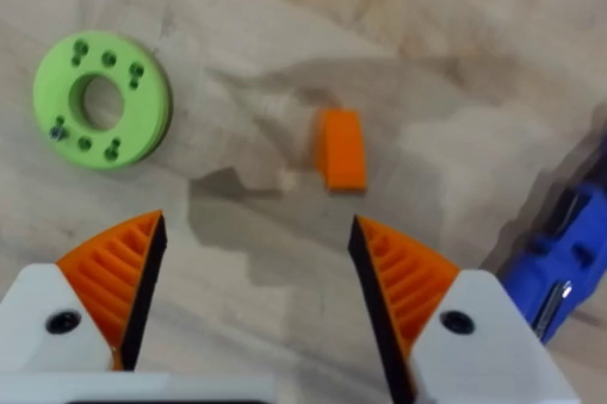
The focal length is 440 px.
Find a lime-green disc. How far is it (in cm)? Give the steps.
Pixel: (91, 54)
Edge pixels: (33, 100), (171, 100)
Size in pixels = 171 - 33 = 138 px
Actual size: about 9.0 cm
Distance from the camera = focal length * actual size / size in pixels = 440 * 9.0 / 138 = 28.7 cm
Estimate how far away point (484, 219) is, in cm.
31.7
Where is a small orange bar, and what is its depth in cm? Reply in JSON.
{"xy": [340, 150], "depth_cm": 23.5}
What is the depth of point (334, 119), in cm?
25.8
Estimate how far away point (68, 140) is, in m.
0.29
